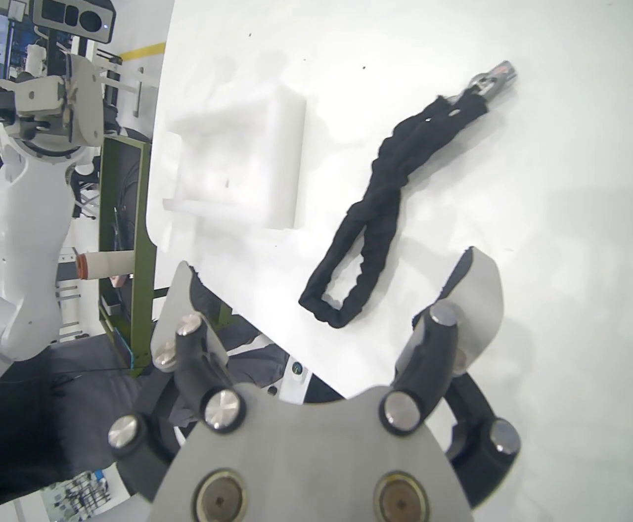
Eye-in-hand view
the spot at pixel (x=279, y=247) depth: 32.4 centimetres
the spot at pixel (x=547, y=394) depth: 17.7 centimetres
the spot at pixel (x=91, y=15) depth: 17.7 centimetres
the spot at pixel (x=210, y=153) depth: 36.1 centimetres
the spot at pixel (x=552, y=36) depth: 15.4 centimetres
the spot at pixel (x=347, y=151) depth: 25.6 centimetres
